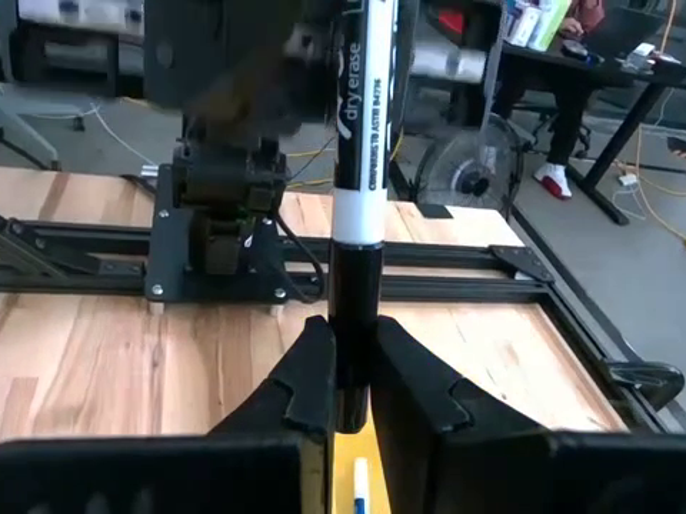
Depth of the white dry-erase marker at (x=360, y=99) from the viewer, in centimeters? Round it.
9 cm
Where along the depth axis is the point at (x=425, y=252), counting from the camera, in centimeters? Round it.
54 cm
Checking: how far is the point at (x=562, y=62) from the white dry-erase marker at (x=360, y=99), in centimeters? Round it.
248 cm
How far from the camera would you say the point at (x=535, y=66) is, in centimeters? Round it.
247 cm
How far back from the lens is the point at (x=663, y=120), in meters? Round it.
4.59 m
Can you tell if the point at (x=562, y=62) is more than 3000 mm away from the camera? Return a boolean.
False
